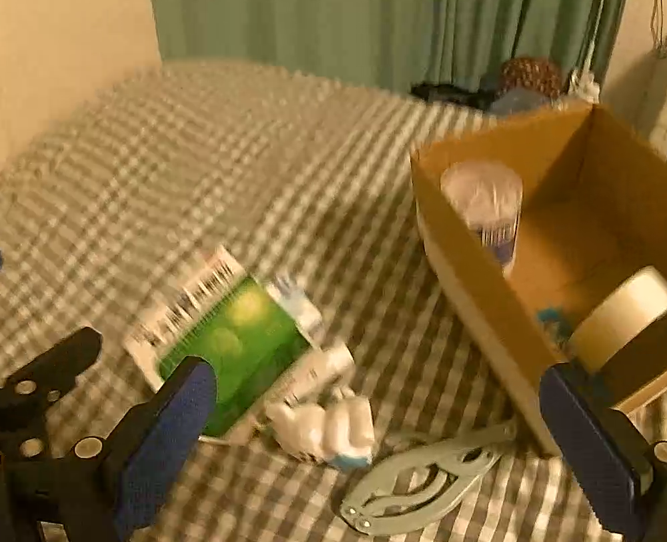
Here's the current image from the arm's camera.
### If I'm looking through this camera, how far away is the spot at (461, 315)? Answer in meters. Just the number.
0.271

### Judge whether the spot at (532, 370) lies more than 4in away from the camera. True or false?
true

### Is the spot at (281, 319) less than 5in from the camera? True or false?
false

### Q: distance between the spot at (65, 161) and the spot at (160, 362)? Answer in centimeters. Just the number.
34.2

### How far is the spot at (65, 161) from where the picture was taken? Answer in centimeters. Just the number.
40.2

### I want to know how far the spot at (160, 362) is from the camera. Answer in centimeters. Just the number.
21.4

